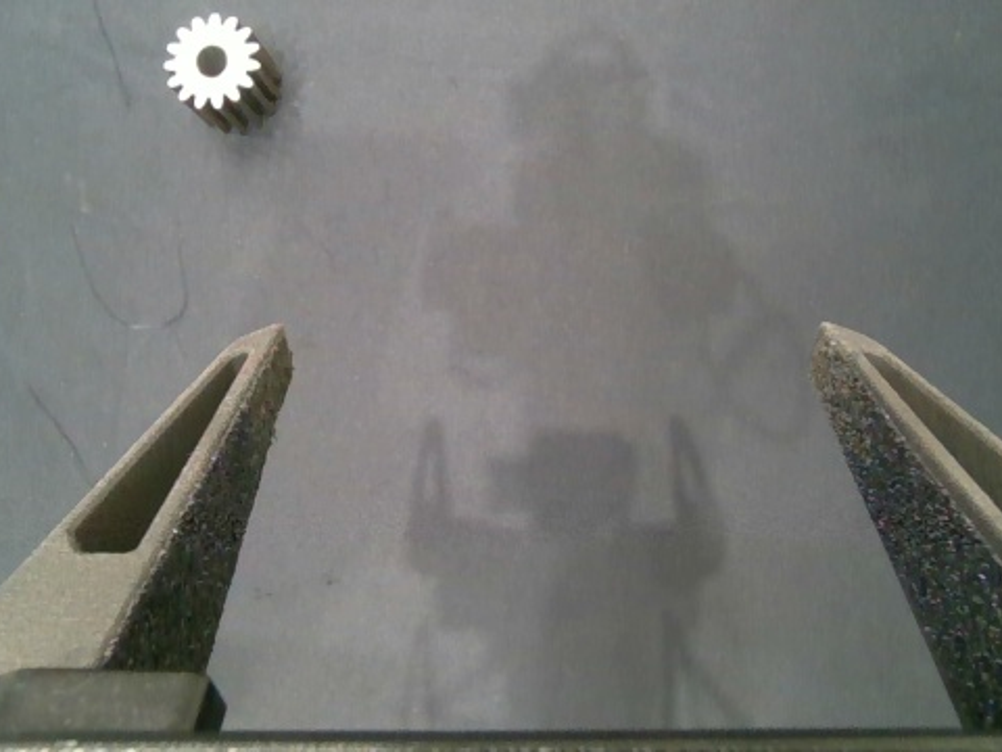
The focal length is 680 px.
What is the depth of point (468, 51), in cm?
30.2
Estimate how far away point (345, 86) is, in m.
0.31
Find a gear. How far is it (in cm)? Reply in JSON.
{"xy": [224, 82], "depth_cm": 28.4}
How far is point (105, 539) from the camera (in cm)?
8.2
